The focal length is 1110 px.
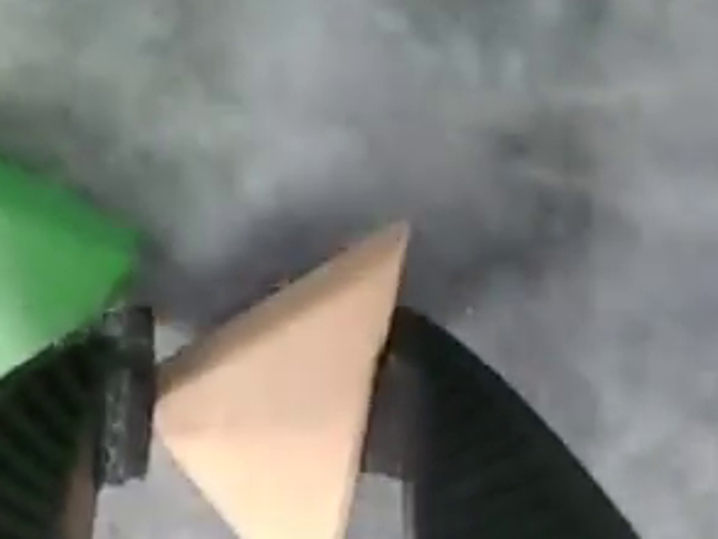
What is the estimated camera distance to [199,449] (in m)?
0.111

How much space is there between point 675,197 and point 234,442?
51mm

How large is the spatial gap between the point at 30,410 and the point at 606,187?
0.061 metres

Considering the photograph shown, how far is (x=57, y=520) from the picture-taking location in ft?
0.308

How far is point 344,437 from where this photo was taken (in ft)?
0.361

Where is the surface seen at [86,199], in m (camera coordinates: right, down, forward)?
(-0.029, -0.007, 0.117)

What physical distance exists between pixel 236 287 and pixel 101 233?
0.65 inches

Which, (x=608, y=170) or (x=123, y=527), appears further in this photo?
(x=123, y=527)

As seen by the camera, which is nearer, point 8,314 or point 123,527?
point 8,314

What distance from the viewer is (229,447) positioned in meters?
0.111

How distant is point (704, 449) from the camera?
0.438 ft

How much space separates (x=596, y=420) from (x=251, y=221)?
0.149ft

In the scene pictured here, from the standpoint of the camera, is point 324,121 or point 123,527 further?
point 123,527

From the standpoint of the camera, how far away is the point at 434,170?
0.116m

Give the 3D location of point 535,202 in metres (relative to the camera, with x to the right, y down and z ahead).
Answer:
(0.018, -0.007, 0.117)

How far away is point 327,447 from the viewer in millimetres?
110

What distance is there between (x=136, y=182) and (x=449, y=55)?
0.116 ft

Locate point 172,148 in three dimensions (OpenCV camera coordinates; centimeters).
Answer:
(-1.9, -1.3, 11.4)

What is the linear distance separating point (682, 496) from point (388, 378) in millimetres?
45

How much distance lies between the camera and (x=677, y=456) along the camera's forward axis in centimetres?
13.4

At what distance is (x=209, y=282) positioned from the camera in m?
0.123
